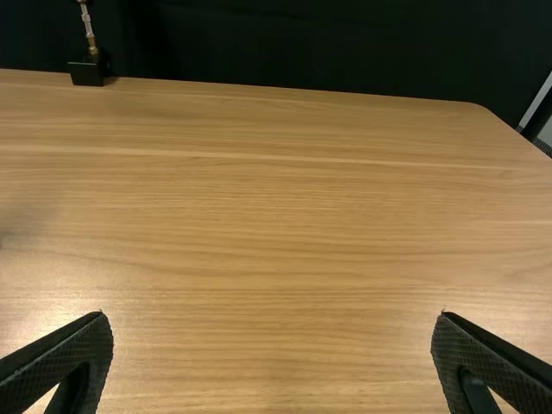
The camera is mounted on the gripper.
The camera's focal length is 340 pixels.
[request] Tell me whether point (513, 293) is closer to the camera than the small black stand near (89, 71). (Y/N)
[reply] Y
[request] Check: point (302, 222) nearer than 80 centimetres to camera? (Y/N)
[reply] Y
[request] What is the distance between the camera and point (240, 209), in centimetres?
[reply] 33.5 centimetres
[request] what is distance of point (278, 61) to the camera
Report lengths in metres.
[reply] 0.664 metres
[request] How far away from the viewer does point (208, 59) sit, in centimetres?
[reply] 66.2 centimetres
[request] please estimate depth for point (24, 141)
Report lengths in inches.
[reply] 15.4 inches
